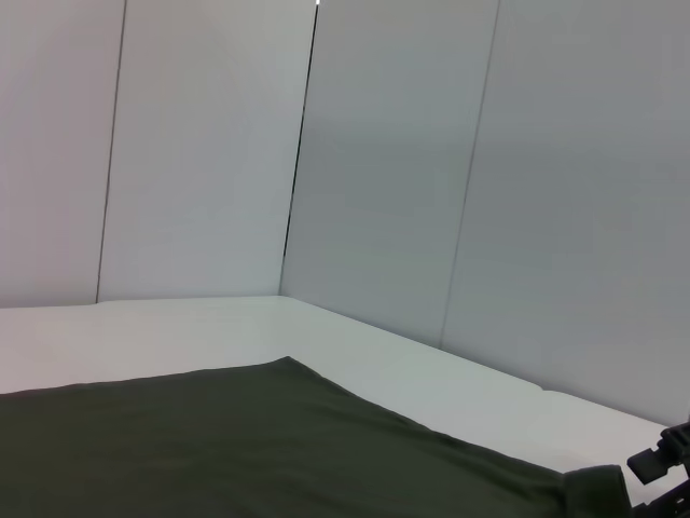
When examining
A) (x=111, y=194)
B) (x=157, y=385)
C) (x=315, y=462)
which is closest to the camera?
(x=315, y=462)

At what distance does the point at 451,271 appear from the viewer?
1.049m

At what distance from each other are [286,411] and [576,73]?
24.07 inches

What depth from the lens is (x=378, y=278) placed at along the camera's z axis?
114.5 cm

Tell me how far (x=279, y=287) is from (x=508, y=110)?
554mm

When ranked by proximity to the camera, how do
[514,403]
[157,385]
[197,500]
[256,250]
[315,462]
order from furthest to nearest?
[256,250] → [514,403] → [157,385] → [315,462] → [197,500]

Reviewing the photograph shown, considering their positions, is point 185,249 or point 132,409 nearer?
point 132,409

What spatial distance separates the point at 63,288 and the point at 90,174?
0.174 metres

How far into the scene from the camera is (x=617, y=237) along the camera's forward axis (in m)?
0.880

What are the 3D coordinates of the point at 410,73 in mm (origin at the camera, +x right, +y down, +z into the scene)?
(120, -315, 1097)

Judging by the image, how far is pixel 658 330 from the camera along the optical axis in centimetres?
84.8

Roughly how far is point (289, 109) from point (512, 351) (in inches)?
23.50

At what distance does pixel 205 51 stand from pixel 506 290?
0.614 meters

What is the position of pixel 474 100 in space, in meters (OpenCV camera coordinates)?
(0.212, -0.251, 1.019)

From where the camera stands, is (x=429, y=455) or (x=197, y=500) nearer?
(x=197, y=500)

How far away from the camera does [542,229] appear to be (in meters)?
0.947

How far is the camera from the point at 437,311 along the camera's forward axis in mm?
1071

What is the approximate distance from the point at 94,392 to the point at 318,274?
618mm

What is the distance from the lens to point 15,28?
0.870 m

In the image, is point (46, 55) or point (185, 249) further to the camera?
point (185, 249)

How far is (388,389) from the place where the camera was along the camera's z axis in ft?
2.672

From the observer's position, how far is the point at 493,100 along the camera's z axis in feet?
3.274

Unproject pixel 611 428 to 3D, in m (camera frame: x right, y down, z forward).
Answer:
(0.328, 0.198, 0.793)
